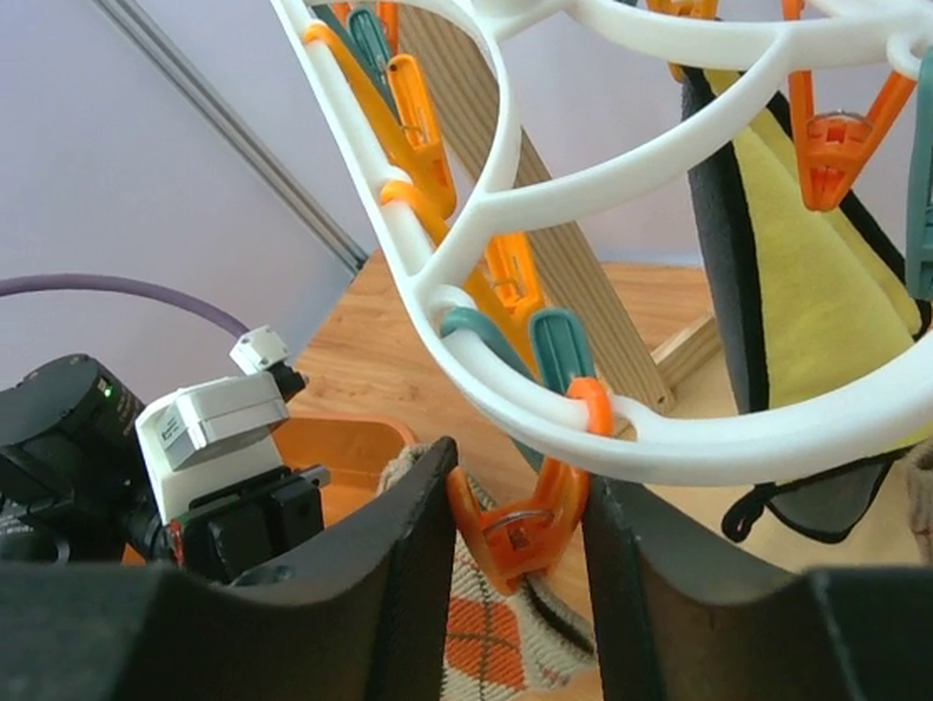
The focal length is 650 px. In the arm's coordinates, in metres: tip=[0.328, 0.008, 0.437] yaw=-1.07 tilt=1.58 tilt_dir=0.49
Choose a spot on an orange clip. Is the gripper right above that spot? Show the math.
Orange clip: at (520, 524)
Going straight down, the gripper lands at: (521, 450)
Gap right in the picture ~ 0.005 m
Gap up in the picture ~ -0.023 m
Picture right, in the arm's axes = (cos(yaw), sin(yaw)) = (cos(-1.07), sin(-1.07)) = (0.480, -0.877)
Picture up, in the arm's axes = (-sin(yaw), cos(yaw)) = (0.877, 0.480)
Move = gap right * picture right + gap up * picture up = 0.005 * (0.480, -0.877) + (-0.023) * (0.877, 0.480) = (-0.018, -0.015) m
Target = tip + move = (0.328, 0.008) + (-0.018, -0.015) = (0.310, -0.007) m
Distance to move = sqrt((-0.018)**2 + (-0.015)**2) = 0.023 m
Lined up (within 0.02 m)? 0.023 >= 0.02, so no
